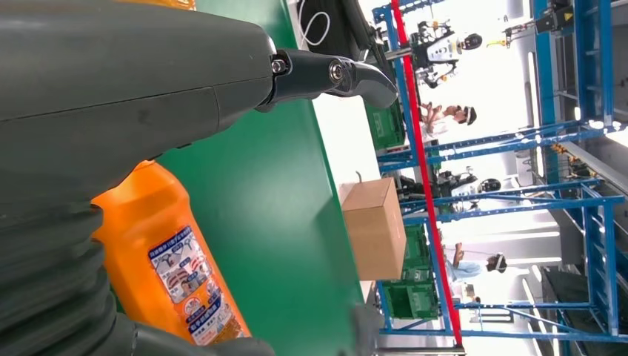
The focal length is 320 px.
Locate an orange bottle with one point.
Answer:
[174, 274]

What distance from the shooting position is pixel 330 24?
670mm

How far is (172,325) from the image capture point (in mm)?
250
